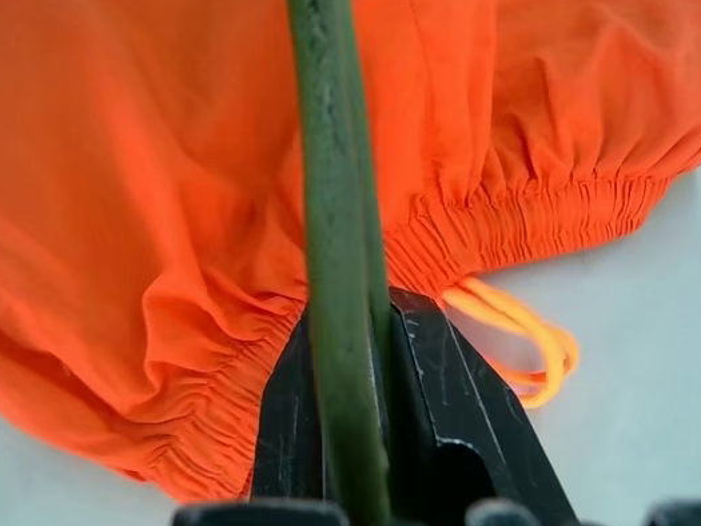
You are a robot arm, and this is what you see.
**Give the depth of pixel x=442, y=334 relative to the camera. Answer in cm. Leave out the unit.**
7

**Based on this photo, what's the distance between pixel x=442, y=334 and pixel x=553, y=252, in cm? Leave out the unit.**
12

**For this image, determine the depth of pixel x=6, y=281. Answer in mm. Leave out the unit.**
152

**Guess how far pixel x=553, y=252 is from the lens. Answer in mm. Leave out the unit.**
172

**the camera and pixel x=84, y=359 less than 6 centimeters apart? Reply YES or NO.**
NO

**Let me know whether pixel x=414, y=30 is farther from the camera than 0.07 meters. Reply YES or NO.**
YES

